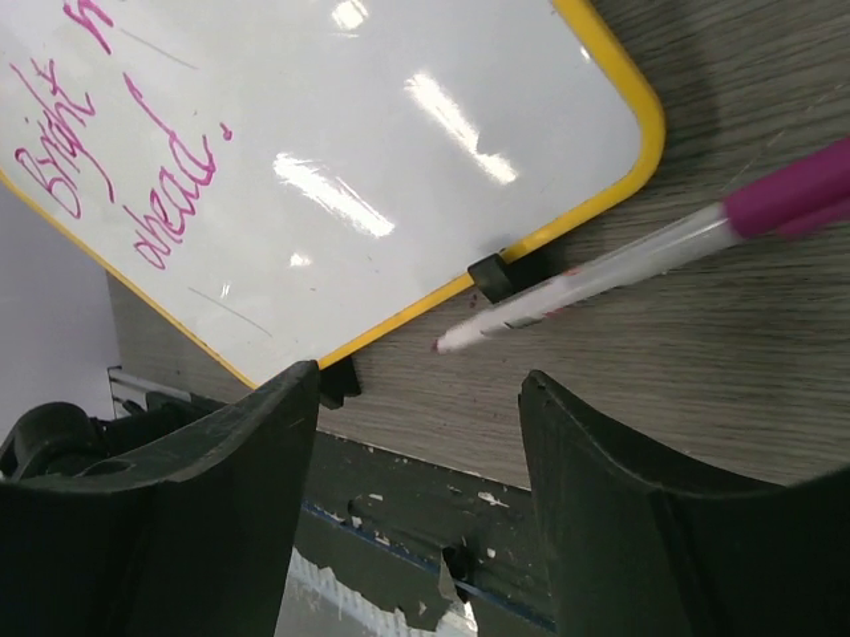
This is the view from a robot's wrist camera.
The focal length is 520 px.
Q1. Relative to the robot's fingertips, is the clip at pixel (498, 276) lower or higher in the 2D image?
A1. Higher

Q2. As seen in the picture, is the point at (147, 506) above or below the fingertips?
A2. Below

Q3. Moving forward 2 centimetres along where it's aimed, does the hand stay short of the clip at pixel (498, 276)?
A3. Yes

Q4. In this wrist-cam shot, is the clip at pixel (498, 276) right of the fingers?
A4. Yes

